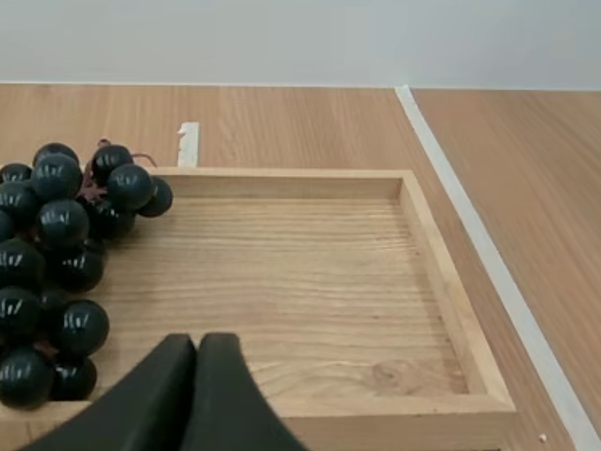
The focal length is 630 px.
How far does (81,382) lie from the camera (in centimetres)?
22.9

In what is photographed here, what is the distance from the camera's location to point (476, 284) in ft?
1.056

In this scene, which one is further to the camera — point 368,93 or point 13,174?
point 368,93

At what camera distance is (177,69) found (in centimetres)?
46.5

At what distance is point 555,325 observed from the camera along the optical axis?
1.002 feet

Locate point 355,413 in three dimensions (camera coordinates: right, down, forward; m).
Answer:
(0.020, 0.068, 0.230)

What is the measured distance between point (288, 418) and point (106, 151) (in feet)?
0.512

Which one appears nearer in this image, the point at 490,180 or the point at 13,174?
the point at 13,174

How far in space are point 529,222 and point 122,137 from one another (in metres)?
0.260

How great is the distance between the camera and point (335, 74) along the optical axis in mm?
482

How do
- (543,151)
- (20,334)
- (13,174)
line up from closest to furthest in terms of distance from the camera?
1. (20,334)
2. (13,174)
3. (543,151)

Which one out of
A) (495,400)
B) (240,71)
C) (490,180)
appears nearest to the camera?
(495,400)

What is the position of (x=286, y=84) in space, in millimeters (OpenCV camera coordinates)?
(-11, -111, 483)

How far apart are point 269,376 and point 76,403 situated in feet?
0.248

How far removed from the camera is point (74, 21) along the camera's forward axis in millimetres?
433

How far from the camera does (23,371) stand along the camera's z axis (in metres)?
0.213

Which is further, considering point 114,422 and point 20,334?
point 20,334

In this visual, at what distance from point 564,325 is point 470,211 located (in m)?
0.091

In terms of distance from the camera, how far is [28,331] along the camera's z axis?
21.8 centimetres

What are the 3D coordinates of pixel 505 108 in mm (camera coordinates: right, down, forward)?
(157, -91, 481)

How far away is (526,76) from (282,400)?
14.72 inches

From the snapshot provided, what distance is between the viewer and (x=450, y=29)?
0.469 metres
